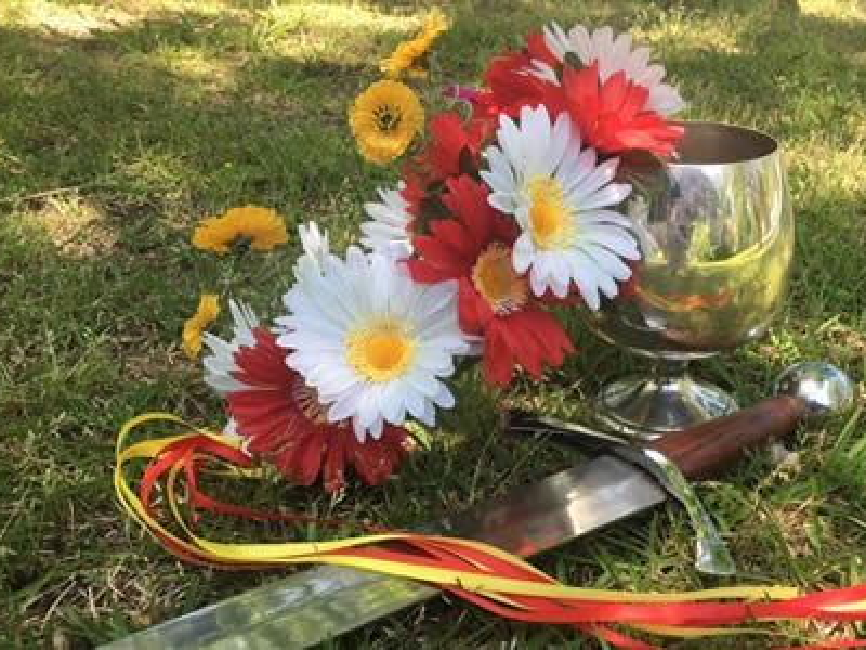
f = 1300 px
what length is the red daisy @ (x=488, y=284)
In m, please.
0.102
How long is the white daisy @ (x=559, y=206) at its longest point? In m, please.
0.098
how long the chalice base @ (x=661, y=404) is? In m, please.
0.079
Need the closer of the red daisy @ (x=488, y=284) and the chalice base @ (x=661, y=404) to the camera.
red daisy
